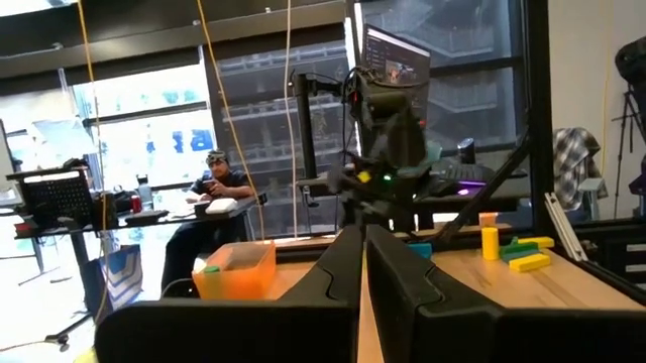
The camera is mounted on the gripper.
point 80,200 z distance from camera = 205.4 cm.
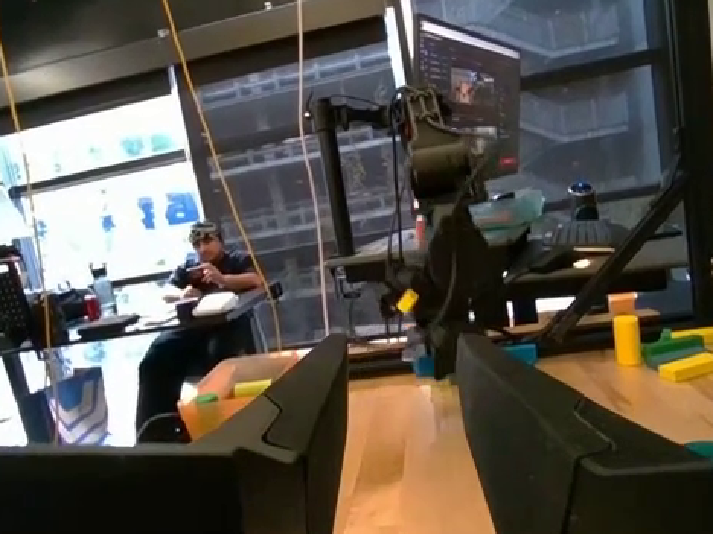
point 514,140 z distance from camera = 146.4 cm.
